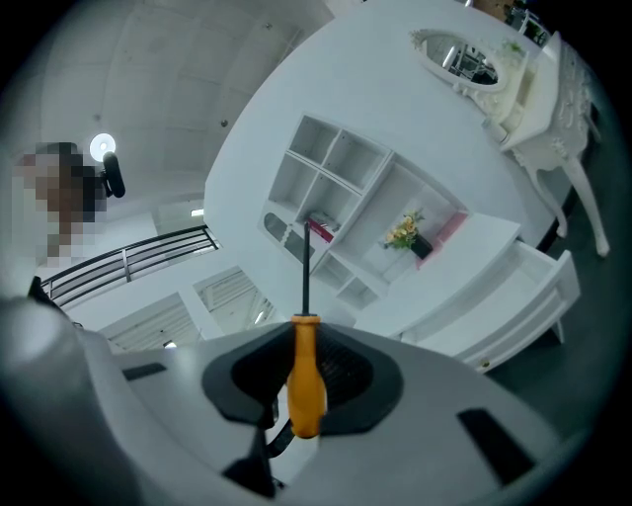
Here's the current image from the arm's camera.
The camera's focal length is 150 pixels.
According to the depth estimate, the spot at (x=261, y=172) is 143 centimetres from the camera.
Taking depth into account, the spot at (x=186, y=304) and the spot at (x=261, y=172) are 181 centimetres apart.
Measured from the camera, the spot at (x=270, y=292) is 200 centimetres away.
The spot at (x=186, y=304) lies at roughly 147 centimetres from the camera.
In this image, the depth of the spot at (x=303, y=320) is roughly 11 centimetres.
